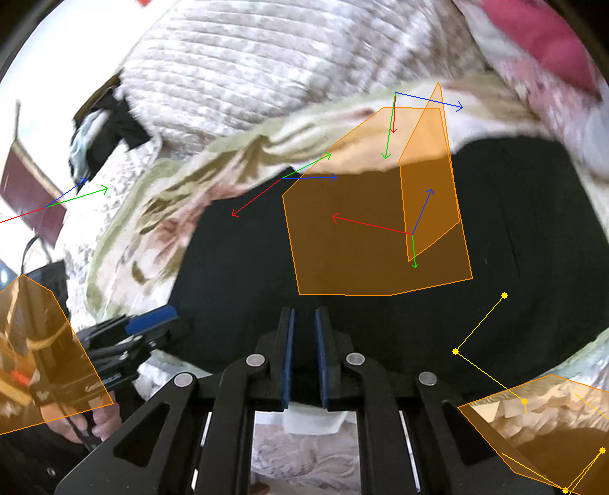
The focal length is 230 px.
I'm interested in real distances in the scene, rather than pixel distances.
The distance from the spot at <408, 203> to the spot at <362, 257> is 2 inches.
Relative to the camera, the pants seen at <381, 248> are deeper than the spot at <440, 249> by 1 inch.
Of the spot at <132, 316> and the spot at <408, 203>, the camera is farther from the spot at <132, 316>.
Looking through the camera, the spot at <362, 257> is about 6 inches away.
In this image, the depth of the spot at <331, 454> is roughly 5 inches.
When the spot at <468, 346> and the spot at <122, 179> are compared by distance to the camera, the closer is the spot at <468, 346>.
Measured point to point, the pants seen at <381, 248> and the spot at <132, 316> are 10 inches apart.
